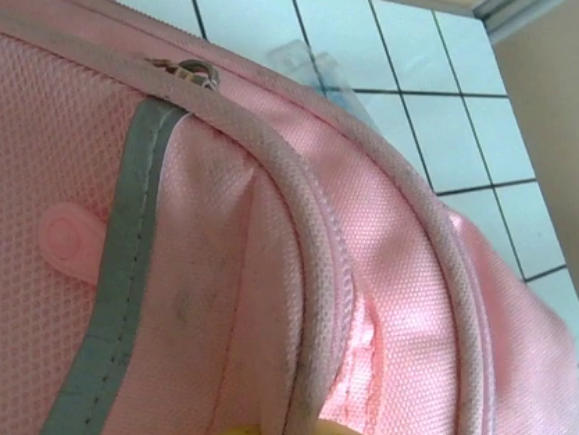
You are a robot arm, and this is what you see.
Along the viewing direction, how far away is the point at x=332, y=9?
a: 49.4 cm
b: 96.3 cm
Answer: a
Quick one: the point at x=522, y=64 or the point at x=207, y=282, which is farther out from the camera?
a: the point at x=207, y=282
b: the point at x=522, y=64
Answer: b
how far away is the point at x=438, y=4 from the camera in this shot
a: 61.2 cm
b: 30.4 cm
Answer: a
camera to the point at x=106, y=156 distance pls
a: 51.9 cm
b: 10.9 cm
c: 18.4 cm
d: 30.9 cm
Answer: b
